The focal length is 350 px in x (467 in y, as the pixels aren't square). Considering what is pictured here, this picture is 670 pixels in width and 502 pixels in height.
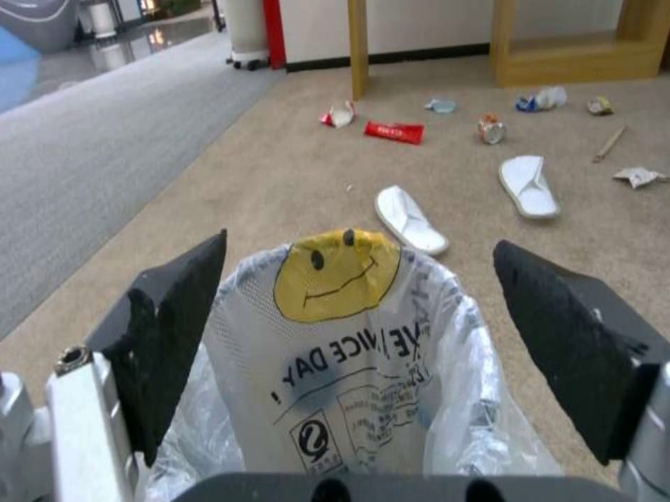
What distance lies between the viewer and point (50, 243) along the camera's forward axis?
1.02m

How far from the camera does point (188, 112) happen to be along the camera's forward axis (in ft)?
6.23

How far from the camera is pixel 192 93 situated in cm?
220.1

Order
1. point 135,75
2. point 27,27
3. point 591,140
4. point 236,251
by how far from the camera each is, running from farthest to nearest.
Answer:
1. point 27,27
2. point 135,75
3. point 591,140
4. point 236,251

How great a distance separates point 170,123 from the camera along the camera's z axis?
70.00 inches

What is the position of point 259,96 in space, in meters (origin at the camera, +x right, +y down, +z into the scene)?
(-0.416, -0.645, 1.930)

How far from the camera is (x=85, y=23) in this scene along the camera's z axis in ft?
19.24

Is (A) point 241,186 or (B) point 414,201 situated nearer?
(B) point 414,201

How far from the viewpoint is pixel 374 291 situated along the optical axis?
0.34 meters

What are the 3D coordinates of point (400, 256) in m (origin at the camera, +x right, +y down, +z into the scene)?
(0.060, 0.004, 0.318)

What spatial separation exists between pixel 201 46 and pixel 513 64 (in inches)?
133.51

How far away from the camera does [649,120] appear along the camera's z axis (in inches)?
42.86

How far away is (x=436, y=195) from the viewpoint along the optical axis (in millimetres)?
934

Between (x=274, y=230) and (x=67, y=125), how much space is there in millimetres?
1878

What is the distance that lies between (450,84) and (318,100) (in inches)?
25.03

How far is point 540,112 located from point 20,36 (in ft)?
21.41

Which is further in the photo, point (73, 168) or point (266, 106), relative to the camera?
point (266, 106)

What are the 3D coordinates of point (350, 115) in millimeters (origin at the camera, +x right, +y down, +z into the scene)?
(65, -409, 1406)

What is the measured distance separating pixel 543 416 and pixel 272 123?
4.469 feet

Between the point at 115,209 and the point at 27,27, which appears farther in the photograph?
the point at 27,27

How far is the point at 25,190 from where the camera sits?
53.86 inches

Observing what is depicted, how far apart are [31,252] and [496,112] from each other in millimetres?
1566

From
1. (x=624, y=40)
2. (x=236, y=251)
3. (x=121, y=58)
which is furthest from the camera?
(x=121, y=58)
